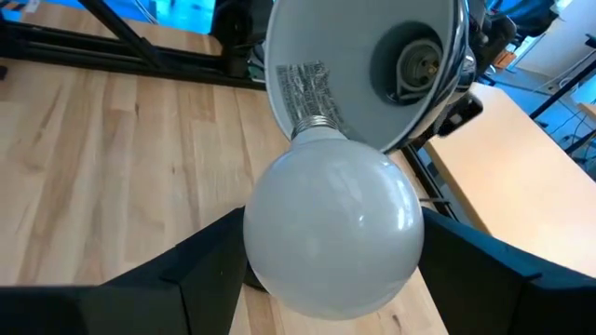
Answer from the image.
distance camera to the lightbulb: 0.08 m
